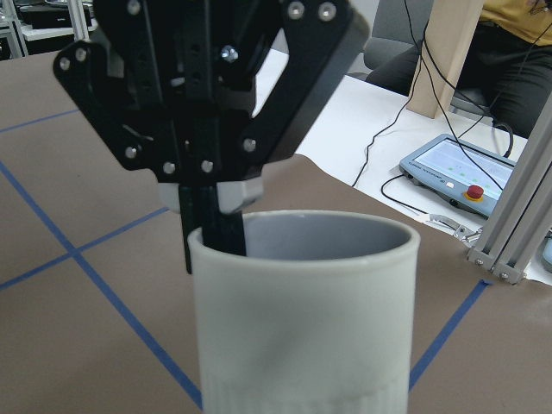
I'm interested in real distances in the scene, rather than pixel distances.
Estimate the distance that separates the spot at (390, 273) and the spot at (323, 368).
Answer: Around 4.3 cm.
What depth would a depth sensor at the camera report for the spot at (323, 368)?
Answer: Around 14.9 cm.
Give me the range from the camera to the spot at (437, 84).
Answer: Around 110.5 cm.
